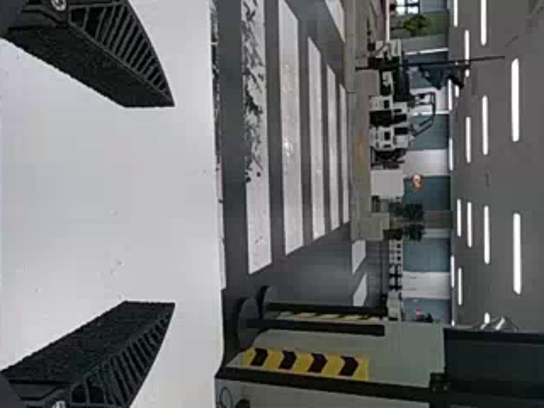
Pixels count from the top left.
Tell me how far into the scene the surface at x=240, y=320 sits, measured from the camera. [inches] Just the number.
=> 90.9
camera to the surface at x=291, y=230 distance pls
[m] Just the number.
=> 3.374
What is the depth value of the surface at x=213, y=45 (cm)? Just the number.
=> 210.6
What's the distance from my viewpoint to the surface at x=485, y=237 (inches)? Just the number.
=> 304.3
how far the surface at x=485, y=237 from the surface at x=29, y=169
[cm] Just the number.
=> 892.0
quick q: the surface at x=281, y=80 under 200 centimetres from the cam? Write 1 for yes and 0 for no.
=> 0
